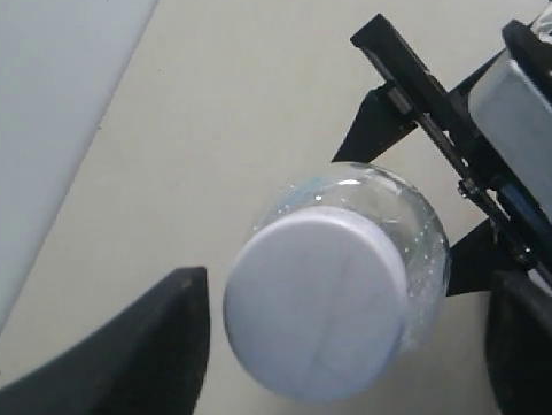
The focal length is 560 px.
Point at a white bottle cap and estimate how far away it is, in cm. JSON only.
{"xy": [316, 306], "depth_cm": 11.1}
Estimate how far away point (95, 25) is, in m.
0.425
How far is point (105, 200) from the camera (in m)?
0.413
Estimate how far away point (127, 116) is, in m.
0.438
